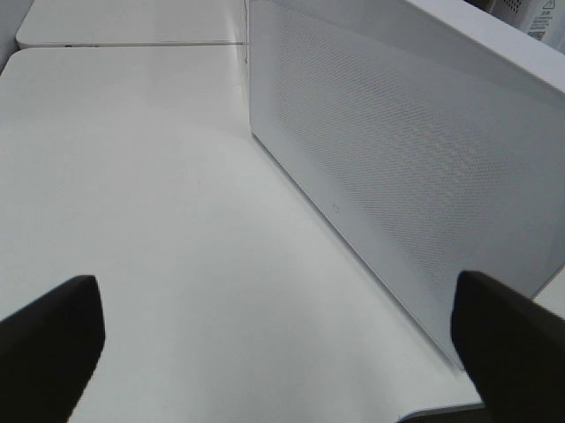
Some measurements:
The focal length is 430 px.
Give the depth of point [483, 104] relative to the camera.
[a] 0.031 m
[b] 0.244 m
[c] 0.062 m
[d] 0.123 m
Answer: b
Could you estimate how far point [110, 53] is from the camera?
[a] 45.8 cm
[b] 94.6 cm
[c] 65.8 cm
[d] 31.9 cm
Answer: c
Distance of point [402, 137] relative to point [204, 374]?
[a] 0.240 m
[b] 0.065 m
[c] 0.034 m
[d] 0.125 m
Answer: a
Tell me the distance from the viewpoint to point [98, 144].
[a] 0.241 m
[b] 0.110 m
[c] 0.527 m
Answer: c
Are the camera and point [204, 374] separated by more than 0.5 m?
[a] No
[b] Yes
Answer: a
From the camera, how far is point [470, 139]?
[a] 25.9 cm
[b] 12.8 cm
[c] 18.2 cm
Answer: a
